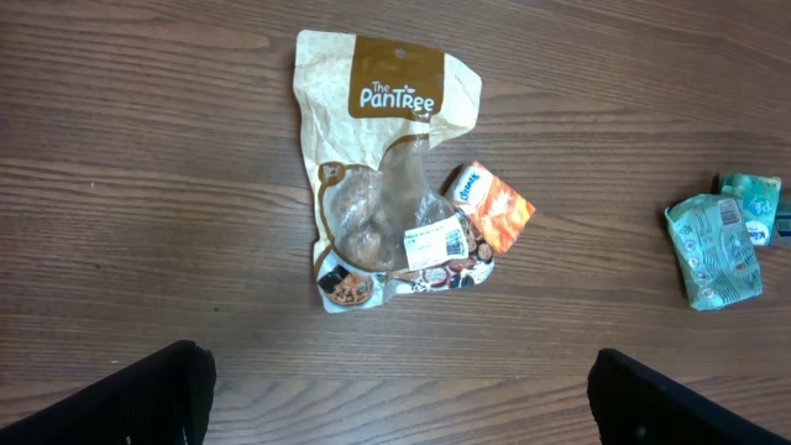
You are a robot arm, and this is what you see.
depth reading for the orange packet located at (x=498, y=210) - 35.0 cm
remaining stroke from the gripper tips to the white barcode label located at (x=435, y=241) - 20.0 cm
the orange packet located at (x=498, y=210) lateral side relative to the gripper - Right
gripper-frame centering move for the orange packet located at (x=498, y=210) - 8.9 cm right, 7.2 cm down
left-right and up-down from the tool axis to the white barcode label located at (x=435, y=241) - 3.0 cm right, 7.6 cm down
